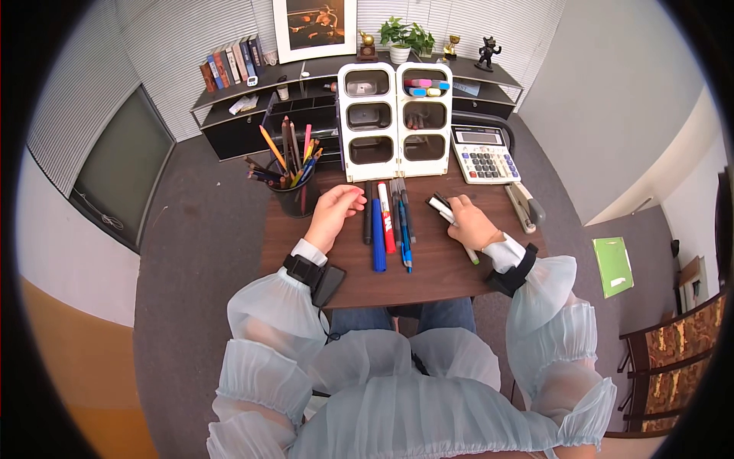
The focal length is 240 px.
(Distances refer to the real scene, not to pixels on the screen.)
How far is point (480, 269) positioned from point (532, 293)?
0.116 m

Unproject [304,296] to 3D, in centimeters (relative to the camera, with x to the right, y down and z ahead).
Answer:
(-10.7, 10.4, 32.7)

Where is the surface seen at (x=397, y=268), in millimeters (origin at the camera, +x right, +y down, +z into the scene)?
(35, 73, 398)

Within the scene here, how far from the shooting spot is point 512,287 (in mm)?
335

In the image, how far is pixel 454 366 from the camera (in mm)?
445

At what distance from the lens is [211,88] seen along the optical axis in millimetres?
986

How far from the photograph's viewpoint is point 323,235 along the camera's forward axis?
350mm

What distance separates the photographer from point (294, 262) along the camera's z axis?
1.082 ft

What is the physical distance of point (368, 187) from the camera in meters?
0.463

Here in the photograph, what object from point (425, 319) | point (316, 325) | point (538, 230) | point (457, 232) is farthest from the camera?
point (425, 319)

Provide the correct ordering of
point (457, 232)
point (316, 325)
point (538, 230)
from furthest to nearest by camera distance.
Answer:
point (538, 230) → point (457, 232) → point (316, 325)

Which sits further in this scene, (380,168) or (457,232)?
(380,168)

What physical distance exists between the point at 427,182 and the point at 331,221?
0.756 feet

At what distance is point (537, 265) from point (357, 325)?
43.3cm

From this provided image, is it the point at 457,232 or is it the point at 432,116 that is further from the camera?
the point at 432,116

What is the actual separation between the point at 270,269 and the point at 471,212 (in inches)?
14.21

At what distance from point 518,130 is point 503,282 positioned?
1.852 m

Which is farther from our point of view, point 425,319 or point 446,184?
point 425,319

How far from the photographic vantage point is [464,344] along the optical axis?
0.486 metres

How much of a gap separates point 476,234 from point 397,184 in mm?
194

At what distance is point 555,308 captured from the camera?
0.820 ft

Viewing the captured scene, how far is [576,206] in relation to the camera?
126.5cm

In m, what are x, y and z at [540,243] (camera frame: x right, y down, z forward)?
(0.364, 0.039, 0.431)
